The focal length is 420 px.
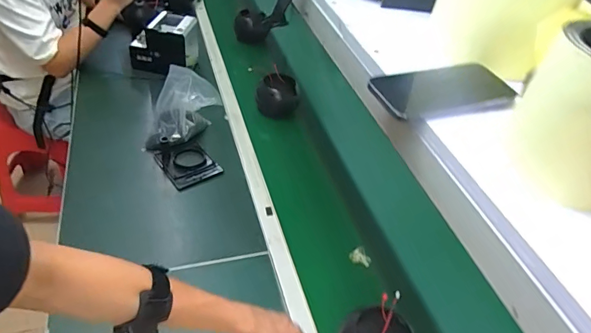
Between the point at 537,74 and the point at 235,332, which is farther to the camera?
the point at 235,332

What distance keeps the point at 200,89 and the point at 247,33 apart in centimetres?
57.9

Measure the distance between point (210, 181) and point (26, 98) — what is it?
30.52 inches

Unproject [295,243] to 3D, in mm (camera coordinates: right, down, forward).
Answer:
(-1, 218, 1182)

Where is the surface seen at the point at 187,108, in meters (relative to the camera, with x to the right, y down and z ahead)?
(-0.273, -0.146, 1.054)

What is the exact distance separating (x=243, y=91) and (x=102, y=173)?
0.449m

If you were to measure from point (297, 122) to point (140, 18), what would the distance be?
63.4 cm

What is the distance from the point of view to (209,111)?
46.45 inches

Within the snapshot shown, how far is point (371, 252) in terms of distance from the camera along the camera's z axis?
1.096 metres

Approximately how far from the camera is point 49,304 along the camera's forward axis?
369mm

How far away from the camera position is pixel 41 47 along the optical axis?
115.4 centimetres

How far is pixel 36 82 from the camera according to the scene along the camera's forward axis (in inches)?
51.41

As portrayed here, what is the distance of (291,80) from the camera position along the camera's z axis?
3.877 ft

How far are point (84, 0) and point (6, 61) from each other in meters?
0.346

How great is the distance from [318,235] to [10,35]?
104.2 centimetres

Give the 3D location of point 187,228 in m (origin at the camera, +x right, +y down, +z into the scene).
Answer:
(-0.225, 0.128, 0.862)

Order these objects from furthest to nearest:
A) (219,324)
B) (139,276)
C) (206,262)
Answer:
(206,262), (219,324), (139,276)

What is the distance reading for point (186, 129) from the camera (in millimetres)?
1047

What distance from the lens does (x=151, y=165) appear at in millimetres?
1009

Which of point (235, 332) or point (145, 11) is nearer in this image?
point (235, 332)

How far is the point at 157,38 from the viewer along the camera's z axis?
1.209 m

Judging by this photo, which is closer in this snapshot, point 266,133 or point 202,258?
point 202,258

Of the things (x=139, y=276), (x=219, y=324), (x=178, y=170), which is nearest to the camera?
(x=139, y=276)
